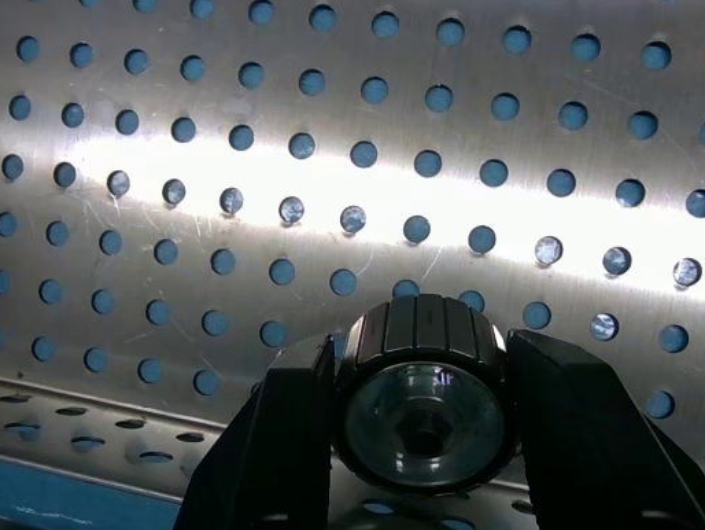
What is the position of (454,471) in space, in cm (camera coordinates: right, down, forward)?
(1.9, 3.9, 10.0)

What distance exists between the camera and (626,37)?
0.14 metres

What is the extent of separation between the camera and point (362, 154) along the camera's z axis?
6.11 inches

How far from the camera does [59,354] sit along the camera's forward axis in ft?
0.54

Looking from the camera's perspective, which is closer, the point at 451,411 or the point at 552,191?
the point at 451,411

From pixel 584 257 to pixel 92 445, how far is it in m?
0.14

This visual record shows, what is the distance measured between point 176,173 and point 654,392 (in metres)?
0.15

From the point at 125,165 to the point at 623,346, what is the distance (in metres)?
0.15

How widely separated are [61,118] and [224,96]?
0.05 metres

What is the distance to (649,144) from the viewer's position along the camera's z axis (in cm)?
14.4

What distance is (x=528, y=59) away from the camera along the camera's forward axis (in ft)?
0.49

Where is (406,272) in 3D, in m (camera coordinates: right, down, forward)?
(0.015, 0.002, 0.152)

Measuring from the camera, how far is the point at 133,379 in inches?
6.36

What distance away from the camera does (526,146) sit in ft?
0.49

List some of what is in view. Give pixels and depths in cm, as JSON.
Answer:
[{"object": "metal roller", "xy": [419, 394], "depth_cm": 9.1}]

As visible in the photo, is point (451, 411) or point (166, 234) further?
point (166, 234)

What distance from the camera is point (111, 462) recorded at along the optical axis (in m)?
0.14

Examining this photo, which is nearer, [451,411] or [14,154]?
[451,411]
